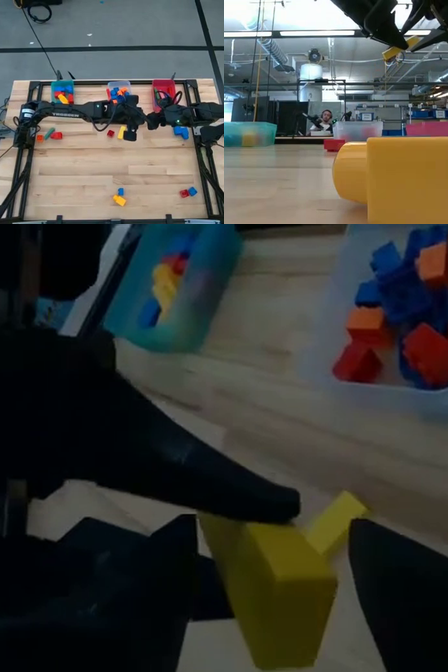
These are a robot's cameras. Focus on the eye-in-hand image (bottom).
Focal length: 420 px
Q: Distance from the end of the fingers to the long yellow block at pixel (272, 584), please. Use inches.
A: 0.8 inches
